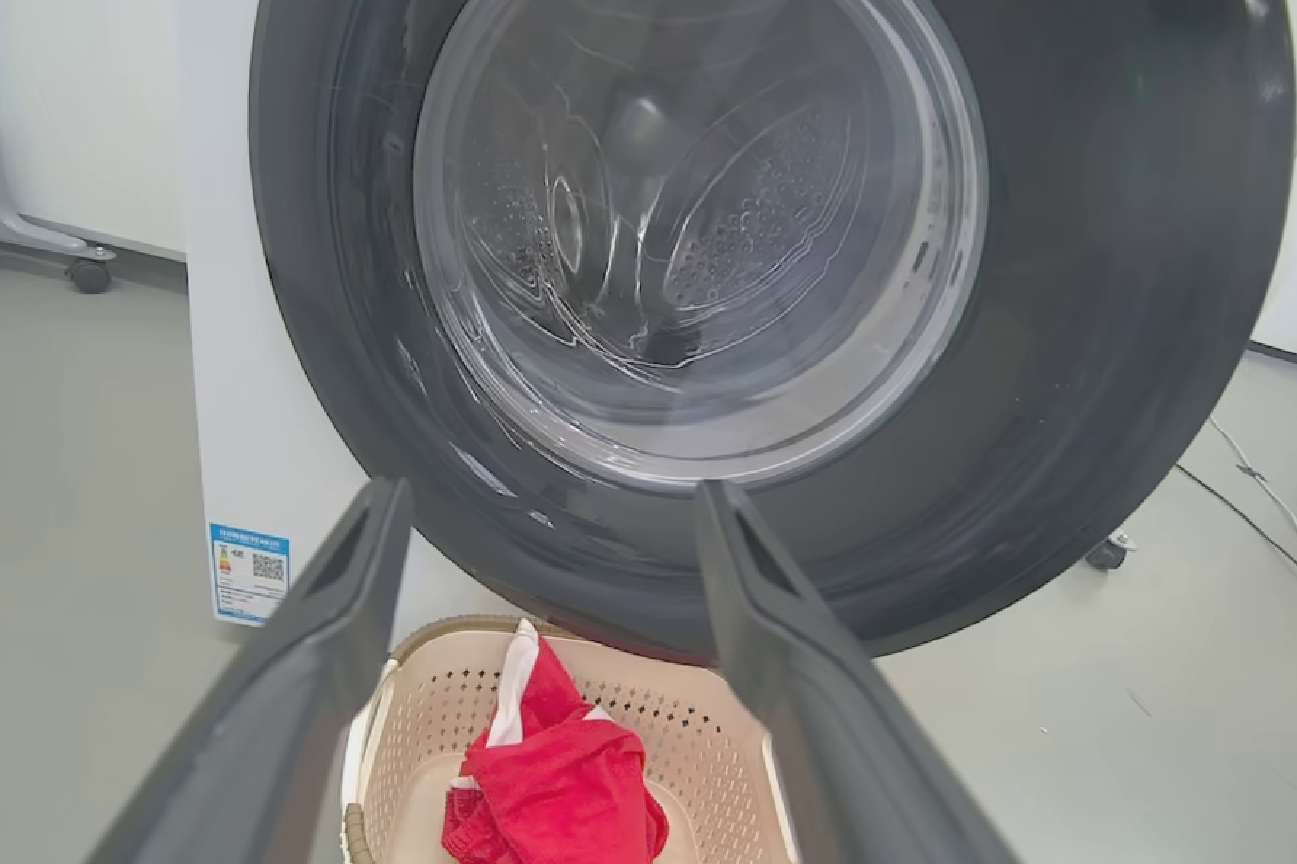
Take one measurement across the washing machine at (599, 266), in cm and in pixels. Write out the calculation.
Real size: about 50.4 cm
Edge pixels: (189, 266), (1271, 266)
Size in the image = 1271 - 189 = 1082 px
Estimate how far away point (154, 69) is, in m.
0.91
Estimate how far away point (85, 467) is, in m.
0.73
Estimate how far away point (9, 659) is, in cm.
53.4
